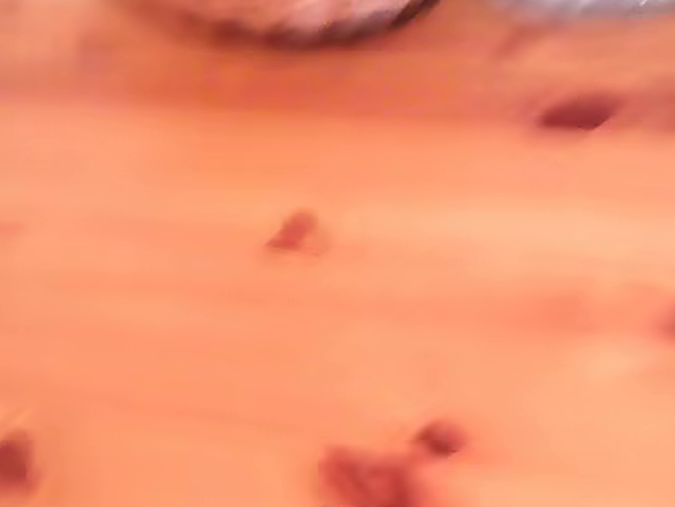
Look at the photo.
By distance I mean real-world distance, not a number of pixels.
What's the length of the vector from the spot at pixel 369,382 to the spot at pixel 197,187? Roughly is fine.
Somewhere around 15 cm.
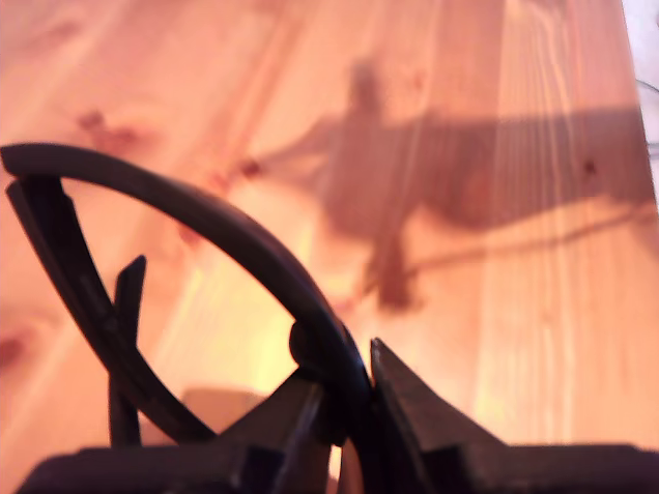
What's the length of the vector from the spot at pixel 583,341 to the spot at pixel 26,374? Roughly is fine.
Somewhere around 24 cm.
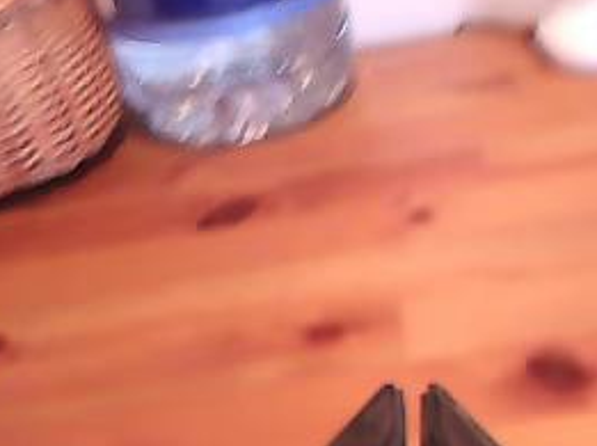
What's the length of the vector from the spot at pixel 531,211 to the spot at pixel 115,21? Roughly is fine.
Somewhere around 28 cm.
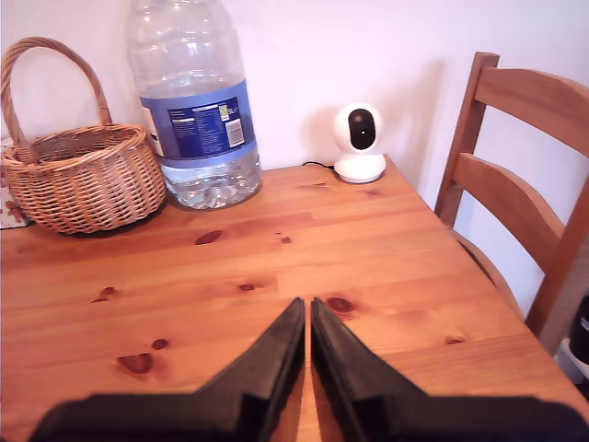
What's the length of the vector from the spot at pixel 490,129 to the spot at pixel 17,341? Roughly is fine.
Somewhere around 79 cm.
